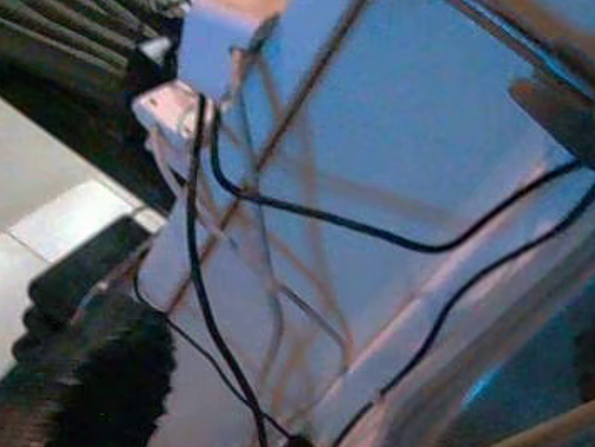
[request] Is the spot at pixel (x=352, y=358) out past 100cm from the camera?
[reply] nope
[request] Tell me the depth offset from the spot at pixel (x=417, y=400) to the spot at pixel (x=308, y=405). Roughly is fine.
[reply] about 17cm
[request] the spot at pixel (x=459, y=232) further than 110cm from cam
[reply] nope
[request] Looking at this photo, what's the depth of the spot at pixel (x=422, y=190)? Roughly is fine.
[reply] about 47cm
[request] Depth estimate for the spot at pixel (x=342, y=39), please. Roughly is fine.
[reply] about 44cm
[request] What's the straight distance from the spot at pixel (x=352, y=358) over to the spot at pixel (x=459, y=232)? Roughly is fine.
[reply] about 16cm
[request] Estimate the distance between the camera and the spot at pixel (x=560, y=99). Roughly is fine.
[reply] about 33cm
